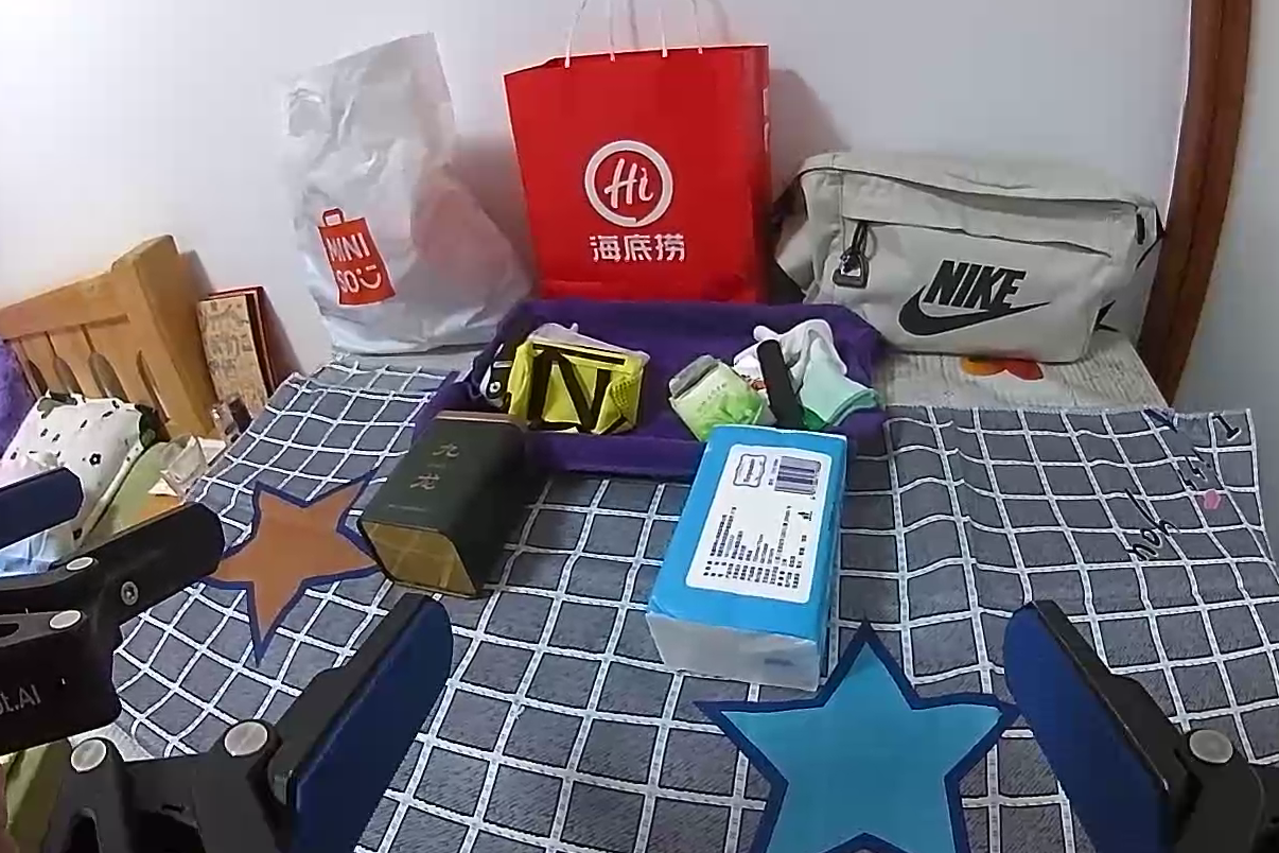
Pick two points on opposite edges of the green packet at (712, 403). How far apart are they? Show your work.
Actual size ≈ 5.8 cm
Opposite edges: (686, 427), (743, 375)
Size in the image = sqrt((743 - 686)^2 + (427 - 375)^2) = 77 px
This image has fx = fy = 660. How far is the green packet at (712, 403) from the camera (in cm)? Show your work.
Depth = focal length * actual size / size in the image = 660 * 5.8 / 77 = 49.7 cm
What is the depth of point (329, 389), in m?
0.59
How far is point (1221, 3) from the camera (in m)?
0.44
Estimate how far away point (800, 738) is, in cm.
30.7
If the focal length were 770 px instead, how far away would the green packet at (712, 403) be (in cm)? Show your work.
Depth = focal length * actual size / size in the image = 770 * 5.8 / 77 = 58.0 cm
